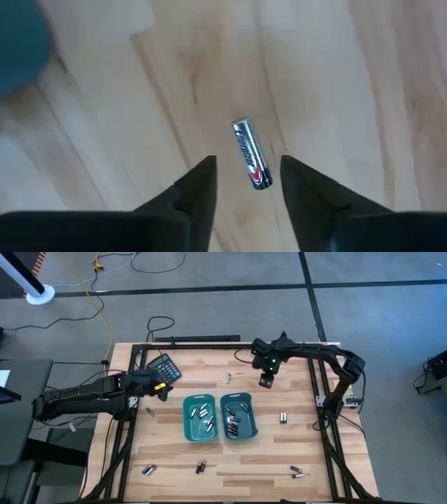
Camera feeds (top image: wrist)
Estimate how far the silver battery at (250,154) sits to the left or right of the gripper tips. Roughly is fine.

Right by 6 mm

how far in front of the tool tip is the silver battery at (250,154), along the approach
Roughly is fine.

Approx. 43 mm

